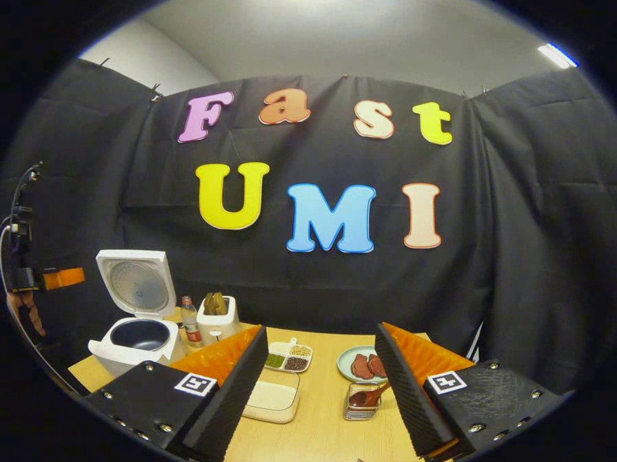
Q1. Give the depth of the surface at 427,323 relative to the camera.
A1. 76.7 centimetres

Q2. how far away is the shallow white tray seen at 271,401 from the camera in this shot
A2. 37.6 centimetres

Q3. How far back from the lens is the surface at 171,206?
A3. 85.9 centimetres

Q4. Say the depth of the surface at 431,270.
A4. 78.0 centimetres

Q5. what is distance between the shallow white tray seen at 271,401 and the surface at 225,232
A5. 71.4 centimetres

